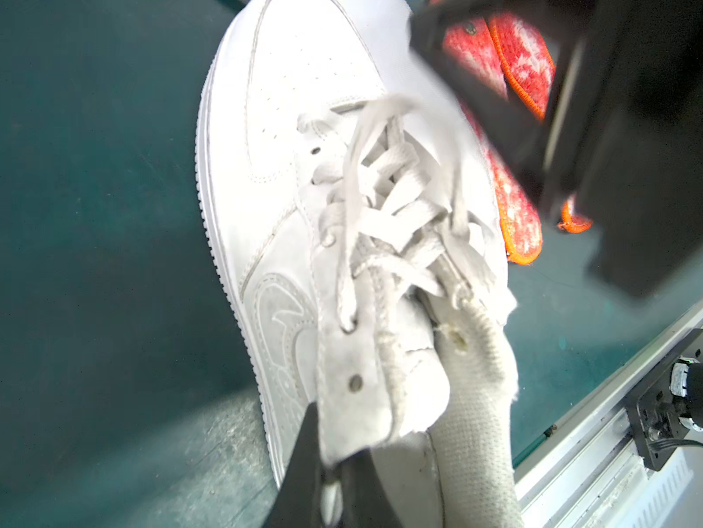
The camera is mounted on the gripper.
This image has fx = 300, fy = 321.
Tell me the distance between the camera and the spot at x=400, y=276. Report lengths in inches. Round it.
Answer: 3 inches.
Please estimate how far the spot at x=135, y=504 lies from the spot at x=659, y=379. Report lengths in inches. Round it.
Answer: It's about 18 inches.
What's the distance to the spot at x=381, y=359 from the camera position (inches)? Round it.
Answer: 3 inches or so.
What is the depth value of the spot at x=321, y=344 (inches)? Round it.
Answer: It's roughly 3 inches from the lens.
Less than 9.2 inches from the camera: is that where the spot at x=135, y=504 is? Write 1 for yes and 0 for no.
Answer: 1
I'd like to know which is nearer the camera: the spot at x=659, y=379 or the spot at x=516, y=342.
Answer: The spot at x=516, y=342 is closer.
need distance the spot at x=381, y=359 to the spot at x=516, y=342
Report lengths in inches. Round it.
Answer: Roughly 9 inches.
